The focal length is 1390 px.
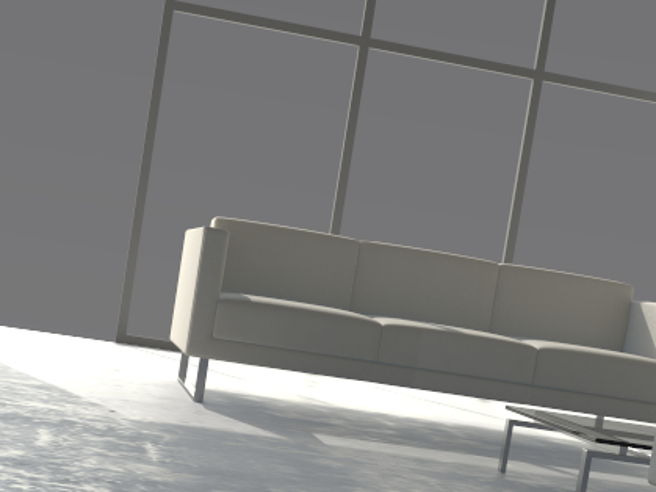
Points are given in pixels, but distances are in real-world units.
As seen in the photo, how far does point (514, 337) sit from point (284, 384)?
125 centimetres

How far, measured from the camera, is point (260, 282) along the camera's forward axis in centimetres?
531

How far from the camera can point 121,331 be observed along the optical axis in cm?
714

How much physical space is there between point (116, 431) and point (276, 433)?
68 centimetres

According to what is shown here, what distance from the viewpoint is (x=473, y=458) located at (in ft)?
14.0

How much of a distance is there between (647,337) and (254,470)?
2.57m

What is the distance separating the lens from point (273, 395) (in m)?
5.43

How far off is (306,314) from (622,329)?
59.6 inches

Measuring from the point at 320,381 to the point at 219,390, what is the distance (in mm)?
1463

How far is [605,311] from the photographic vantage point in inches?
219

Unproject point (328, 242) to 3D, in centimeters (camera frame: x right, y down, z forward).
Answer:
(0, -1, 535)

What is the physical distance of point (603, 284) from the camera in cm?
555

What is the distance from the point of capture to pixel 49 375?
482 centimetres

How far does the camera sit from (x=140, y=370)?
222 inches

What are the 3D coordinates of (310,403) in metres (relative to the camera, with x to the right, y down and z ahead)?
(-0.07, 0.61, 5.34)

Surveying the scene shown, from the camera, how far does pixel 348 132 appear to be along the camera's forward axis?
7.35 meters

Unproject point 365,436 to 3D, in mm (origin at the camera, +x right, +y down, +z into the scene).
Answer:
(121, 610, 4417)
